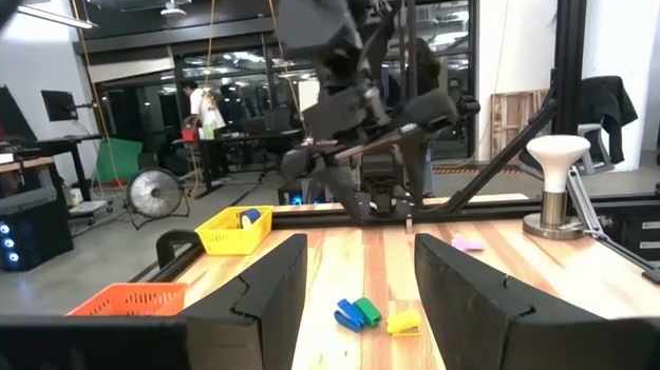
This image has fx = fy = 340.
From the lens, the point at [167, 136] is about 4.89 metres away.
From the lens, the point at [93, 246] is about 3.20 metres away.
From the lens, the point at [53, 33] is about 3.99 metres away.
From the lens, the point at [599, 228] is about 0.60 metres away.
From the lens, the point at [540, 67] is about 4.08 metres away.
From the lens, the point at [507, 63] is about 4.20 metres away.
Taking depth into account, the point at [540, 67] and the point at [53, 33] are 5.78 metres apart.
